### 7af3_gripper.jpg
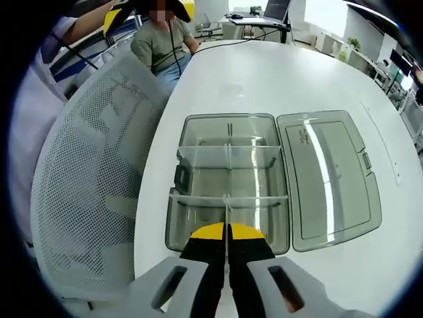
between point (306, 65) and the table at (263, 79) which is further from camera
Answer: Point (306, 65)
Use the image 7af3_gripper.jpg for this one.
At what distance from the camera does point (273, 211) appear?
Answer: About 15.1 centimetres
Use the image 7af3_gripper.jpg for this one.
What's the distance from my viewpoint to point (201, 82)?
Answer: About 29.5 centimetres
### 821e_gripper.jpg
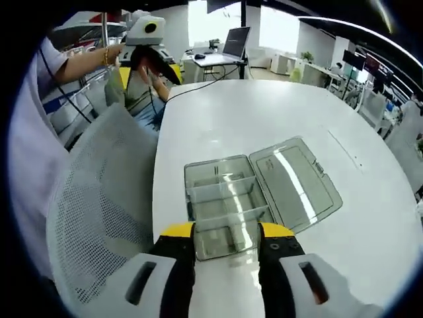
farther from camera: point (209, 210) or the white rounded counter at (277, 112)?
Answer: The white rounded counter at (277, 112)
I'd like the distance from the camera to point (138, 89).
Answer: About 77.8 centimetres
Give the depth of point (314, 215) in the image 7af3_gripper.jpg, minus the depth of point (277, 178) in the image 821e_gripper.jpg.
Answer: -11.8 centimetres
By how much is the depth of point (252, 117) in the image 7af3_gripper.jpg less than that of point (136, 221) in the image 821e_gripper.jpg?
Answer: 3.8 centimetres
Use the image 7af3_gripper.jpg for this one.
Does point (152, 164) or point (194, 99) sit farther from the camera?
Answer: Point (194, 99)
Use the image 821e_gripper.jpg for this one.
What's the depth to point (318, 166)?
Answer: About 20.7 centimetres
